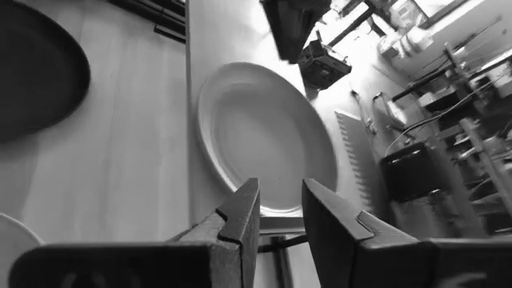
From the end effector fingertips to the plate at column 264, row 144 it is 8 in.
